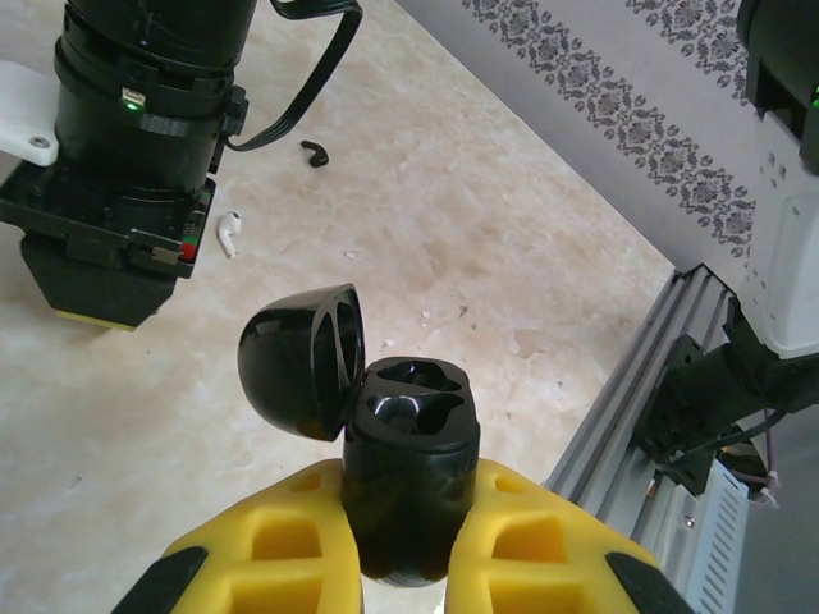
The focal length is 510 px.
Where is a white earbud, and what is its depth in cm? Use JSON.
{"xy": [228, 236], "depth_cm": 33.4}
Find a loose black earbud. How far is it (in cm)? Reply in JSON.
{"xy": [319, 155], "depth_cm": 42.2}
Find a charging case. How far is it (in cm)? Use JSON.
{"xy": [410, 467], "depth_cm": 6.7}
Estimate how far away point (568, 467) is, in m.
0.37
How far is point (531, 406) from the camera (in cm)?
38.2
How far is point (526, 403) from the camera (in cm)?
38.2
